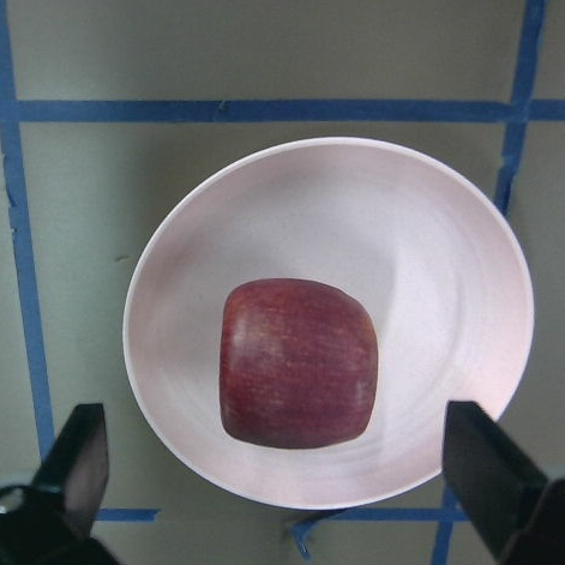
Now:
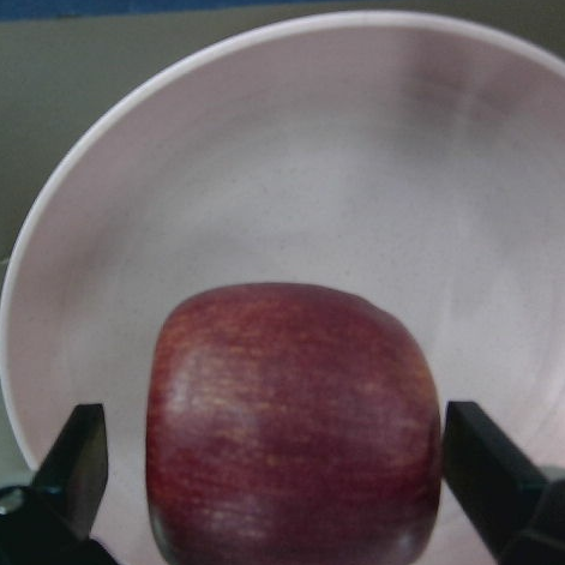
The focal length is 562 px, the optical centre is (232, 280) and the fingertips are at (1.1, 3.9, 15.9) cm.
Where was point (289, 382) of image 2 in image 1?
[299, 326]
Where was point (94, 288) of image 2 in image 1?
[175, 278]
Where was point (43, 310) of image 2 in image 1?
[148, 291]
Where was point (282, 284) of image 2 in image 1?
[295, 279]
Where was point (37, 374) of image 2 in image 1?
[138, 331]
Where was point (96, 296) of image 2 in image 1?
[176, 283]
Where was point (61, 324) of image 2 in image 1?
[156, 300]
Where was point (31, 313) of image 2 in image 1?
[140, 290]
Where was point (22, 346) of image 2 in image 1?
[132, 311]
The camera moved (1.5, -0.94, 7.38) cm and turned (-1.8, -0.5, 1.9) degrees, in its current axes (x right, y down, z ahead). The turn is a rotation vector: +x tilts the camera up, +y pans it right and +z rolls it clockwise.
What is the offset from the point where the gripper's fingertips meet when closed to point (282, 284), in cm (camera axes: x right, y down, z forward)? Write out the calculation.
In image 1: (295, 279)
Lens distortion: small
Without the rotation = (295, 279) rotated by (1.8, 0.5, -1.9) degrees = (300, 259)
Disparity in y = 259 − 284 = -25 px
Pixels from centre = 259 − 280 = -21 px
Depth = (focal length × move down − pixels from centre × move ahead) ÷ disparity = (562 × (-0.94) − (-21) × 7.38) ÷ (-25) = (-528.28 − (-154.98)) ÷ (-25) = -373.3 ÷ (-25) = 14.9 cm
Right of the camera = (x − centre x) × depth ÷ focal length = (282 − 232) × 14.9 ÷ 562 = 1.3 cm
Down from the camera = (y − centre y) × depth ÷ focal length = (284 − 280) × 14.9 ÷ 562 = 0.1 cm
Offset = (right, down, depth) − fingertips = (1.3, 0.1, 14.9) − (1.1, 3.9, 15.9) = (0.2, -3.8, -1.0) cm
Between the fingers? no
